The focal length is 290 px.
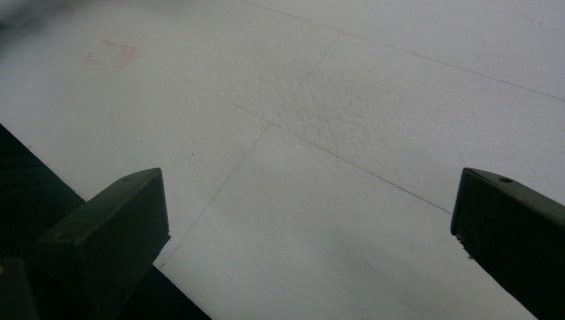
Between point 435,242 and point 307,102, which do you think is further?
point 307,102

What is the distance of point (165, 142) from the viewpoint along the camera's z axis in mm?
201

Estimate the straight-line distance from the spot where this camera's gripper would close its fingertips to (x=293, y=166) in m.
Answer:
0.064

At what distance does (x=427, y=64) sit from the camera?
19.1 cm

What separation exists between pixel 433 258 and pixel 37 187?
25.3 centimetres

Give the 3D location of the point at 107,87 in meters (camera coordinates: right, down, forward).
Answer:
(-0.142, -0.059, 0.235)

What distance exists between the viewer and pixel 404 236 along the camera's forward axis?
0.488ft

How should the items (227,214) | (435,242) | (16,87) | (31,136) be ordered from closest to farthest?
(435,242) < (227,214) < (31,136) < (16,87)

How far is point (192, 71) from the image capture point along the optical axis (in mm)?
226

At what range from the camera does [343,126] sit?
0.182 metres

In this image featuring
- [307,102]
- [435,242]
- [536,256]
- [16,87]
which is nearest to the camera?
[536,256]

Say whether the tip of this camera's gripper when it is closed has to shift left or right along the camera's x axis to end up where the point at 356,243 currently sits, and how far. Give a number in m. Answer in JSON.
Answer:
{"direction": "right", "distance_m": 0.030}

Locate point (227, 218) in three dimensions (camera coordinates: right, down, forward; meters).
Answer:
(-0.032, 0.034, 0.169)

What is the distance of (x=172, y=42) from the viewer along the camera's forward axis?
9.65 inches

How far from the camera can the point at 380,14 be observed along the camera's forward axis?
21.8 centimetres

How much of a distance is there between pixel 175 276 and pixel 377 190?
12.2cm

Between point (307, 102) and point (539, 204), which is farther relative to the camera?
point (307, 102)

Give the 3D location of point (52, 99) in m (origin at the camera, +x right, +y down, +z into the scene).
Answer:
(-0.192, -0.050, 0.240)

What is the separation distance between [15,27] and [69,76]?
11.9 centimetres

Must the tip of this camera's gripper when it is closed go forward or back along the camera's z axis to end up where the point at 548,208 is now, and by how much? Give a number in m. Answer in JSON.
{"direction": "back", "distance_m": 0.046}

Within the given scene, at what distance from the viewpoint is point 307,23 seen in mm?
227

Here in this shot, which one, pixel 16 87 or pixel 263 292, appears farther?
pixel 16 87

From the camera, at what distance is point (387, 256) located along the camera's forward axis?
0.146 m

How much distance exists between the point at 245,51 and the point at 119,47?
12.1 centimetres

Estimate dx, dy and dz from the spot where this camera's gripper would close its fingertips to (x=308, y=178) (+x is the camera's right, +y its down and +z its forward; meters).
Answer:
(0.007, 0.004, 0.059)

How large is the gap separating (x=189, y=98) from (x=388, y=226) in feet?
0.526

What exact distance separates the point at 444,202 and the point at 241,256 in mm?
113
